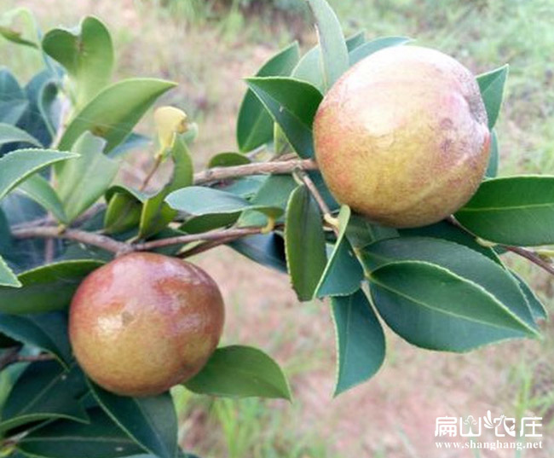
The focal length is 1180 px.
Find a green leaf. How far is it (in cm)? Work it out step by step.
Location: (456, 266)
Endpoints: (369, 246), (526, 300)
Apparent size = √((526 - 369)² + (300 - 246)²) = 166 px
Real size ≈ 4.6 cm
Depth = focal length × real size / apparent size = 1180 × 4.6 / 166 = 32.7 cm
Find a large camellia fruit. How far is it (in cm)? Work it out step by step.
Location: (404, 136)
Endpoints: (377, 222), (431, 49)
Apparent size = √((431 - 377)² + (222 - 49)²) = 181 px
Real size ≈ 4.8 cm
Depth = focal length × real size / apparent size = 1180 × 4.8 / 181 = 31.3 cm
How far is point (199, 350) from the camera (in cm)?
37.3
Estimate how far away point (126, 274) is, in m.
0.367
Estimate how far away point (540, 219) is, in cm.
33.8
